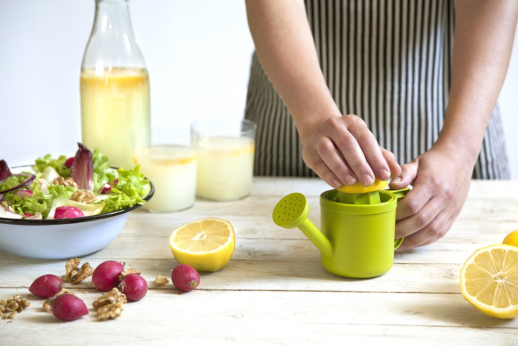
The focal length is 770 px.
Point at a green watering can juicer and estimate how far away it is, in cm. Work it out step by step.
Location: (347, 229)
Edge pixels: (274, 209), (400, 242)
Apparent size = sqrt((400 - 274)**2 + (242 - 209)**2) = 130 px
Physical size ~ 12.6 cm
Distance = focal length * physical size / apparent size = 770 * 12.6 / 130 = 74.6 cm
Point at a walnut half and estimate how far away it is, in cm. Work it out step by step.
Location: (109, 305)
Edge pixels: (97, 315), (123, 293)
Apparent size = sqrt((123 - 97)**2 + (315 - 293)**2) = 34 px
Physical size ~ 3.0 cm
Distance = focal length * physical size / apparent size = 770 * 3.0 / 34 = 67.9 cm
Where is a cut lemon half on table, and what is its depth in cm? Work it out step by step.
Location: (203, 244)
Edge pixels: (169, 246), (235, 241)
Apparent size = sqrt((235 - 169)**2 + (246 - 241)**2) = 66 px
Physical size ~ 6.7 cm
Distance = focal length * physical size / apparent size = 770 * 6.7 / 66 = 78.2 cm
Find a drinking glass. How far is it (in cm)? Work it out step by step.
Location: (166, 167)
Edge pixels: (154, 127), (180, 209)
Apparent size = sqrt((180 - 154)**2 + (209 - 127)**2) = 86 px
Physical size ~ 10.7 cm
Distance = focal length * physical size / apparent size = 770 * 10.7 / 86 = 95.8 cm
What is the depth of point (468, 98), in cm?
83.6
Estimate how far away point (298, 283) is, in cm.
74.6
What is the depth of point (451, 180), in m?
0.782
